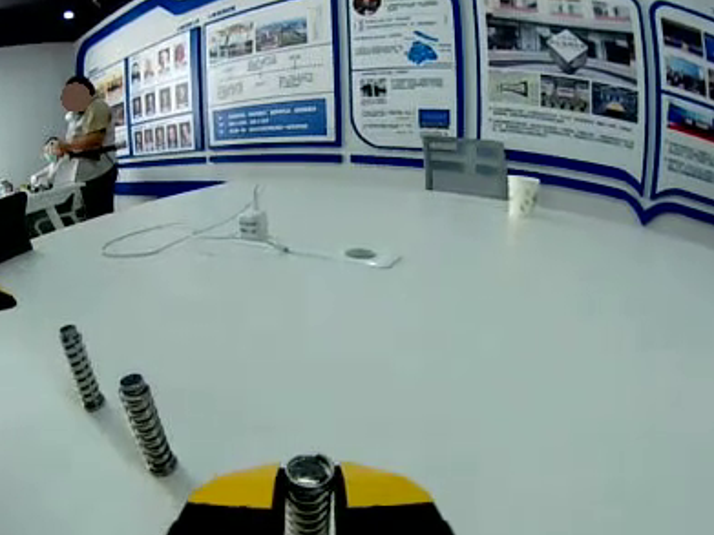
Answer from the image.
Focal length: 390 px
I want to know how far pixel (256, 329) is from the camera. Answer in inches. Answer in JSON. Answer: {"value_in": 12.0}
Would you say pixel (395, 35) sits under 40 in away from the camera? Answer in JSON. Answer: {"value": false}
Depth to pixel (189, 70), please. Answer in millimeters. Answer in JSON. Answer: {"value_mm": 2634}
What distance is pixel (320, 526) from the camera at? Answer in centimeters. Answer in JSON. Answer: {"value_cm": 11.0}
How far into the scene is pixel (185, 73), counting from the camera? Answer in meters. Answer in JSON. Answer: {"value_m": 2.666}
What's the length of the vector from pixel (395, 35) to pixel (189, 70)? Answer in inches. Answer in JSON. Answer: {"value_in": 69.1}
